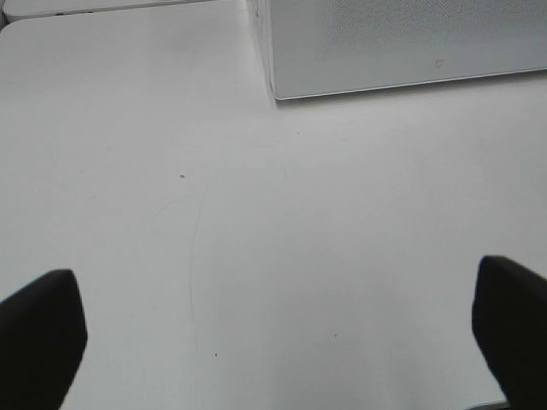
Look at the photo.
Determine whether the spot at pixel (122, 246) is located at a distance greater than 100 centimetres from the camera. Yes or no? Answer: No.
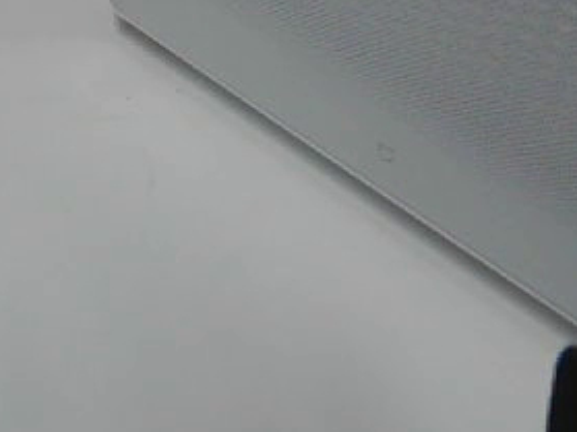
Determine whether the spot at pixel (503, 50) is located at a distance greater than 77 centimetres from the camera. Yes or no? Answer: No.
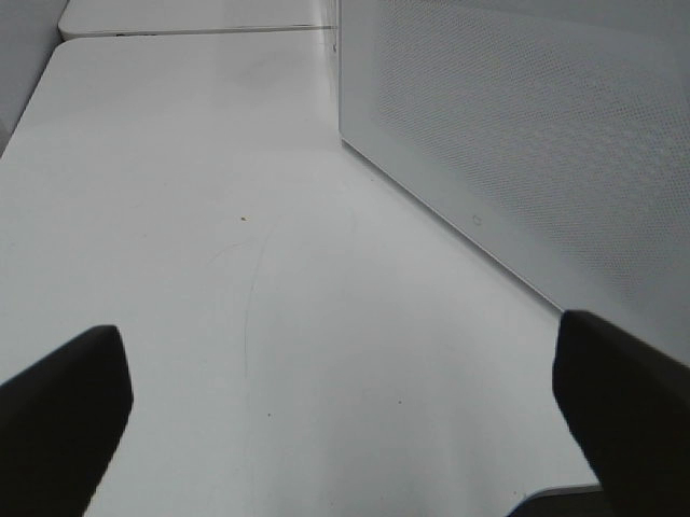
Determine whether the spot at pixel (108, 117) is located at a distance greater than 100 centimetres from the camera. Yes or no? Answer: No.
